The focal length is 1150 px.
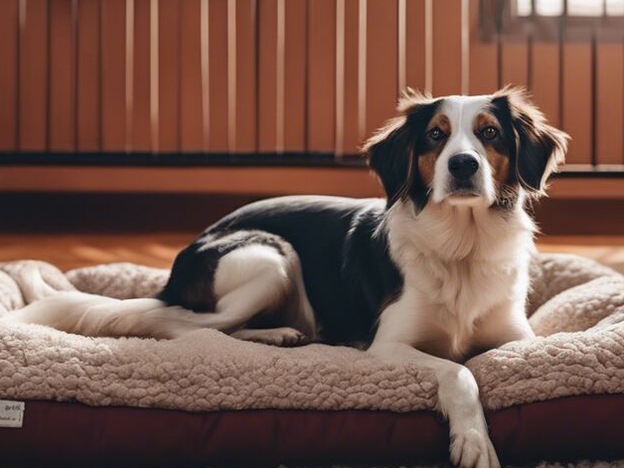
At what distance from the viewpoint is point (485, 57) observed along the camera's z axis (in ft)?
16.0

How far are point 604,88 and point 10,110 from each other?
2537mm

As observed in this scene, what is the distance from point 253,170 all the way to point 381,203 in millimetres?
2818

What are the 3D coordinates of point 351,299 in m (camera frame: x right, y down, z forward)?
(0.07, 0.11, 1.95)

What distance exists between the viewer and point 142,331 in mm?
1916

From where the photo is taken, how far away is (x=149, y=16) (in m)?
4.86

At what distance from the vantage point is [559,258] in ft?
8.34

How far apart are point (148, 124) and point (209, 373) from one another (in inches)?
139

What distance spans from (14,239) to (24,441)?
275cm

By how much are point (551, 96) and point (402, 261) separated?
128 inches

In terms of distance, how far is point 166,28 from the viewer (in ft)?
16.1

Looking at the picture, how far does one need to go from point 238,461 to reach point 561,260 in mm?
1264

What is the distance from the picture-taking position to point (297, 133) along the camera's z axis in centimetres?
495

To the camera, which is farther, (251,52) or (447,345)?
(251,52)

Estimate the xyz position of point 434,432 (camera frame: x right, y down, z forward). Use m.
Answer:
(0.16, 0.25, 1.47)

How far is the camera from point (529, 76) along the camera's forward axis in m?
4.55

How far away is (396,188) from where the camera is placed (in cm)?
187

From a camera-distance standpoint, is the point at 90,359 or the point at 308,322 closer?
the point at 90,359

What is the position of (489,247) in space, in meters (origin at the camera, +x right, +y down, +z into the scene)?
(0.28, 0.02, 1.82)

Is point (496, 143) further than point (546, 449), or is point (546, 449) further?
point (496, 143)

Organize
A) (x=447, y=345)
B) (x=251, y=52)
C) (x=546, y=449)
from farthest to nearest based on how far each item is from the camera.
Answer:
(x=251, y=52) > (x=447, y=345) > (x=546, y=449)

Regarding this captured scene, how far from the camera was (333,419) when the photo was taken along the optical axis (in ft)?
4.82

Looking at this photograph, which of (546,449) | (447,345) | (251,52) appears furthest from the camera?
(251,52)
